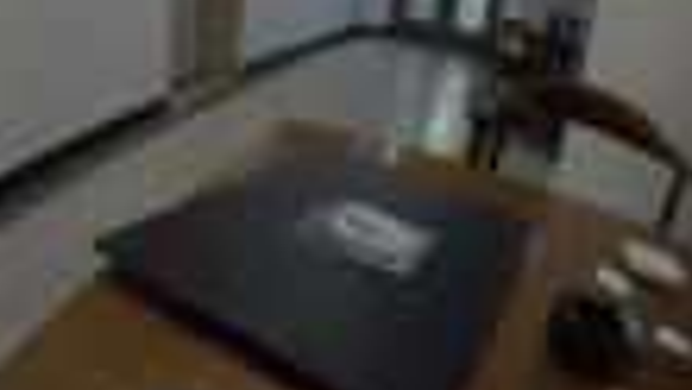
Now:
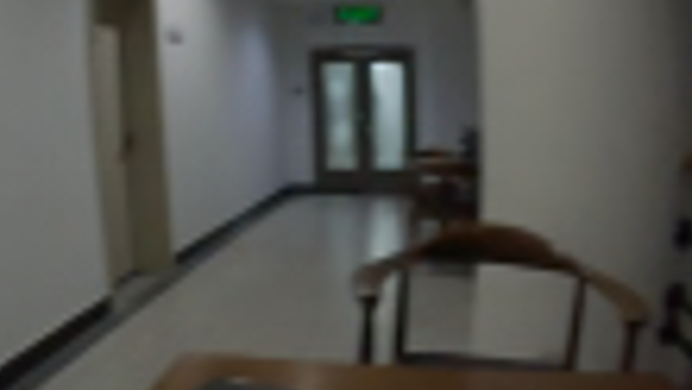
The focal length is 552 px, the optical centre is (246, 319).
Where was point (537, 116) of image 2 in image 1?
[659, 5]
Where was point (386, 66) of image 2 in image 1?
out of view
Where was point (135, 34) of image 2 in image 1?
out of view
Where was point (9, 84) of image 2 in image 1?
out of view
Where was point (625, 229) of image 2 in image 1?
out of view
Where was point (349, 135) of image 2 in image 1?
out of view
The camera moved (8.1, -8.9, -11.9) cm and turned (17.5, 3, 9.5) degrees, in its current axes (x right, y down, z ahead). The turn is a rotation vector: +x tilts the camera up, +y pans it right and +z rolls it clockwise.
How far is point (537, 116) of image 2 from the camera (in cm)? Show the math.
In image 1: (659, 5)
Lens distortion: too large to triangulate
Estimated depth ~ 136.8 cm
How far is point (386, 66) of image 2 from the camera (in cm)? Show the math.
In image 1: out of view, so can't triangulate
Estimated depth ~ 633.5 cm
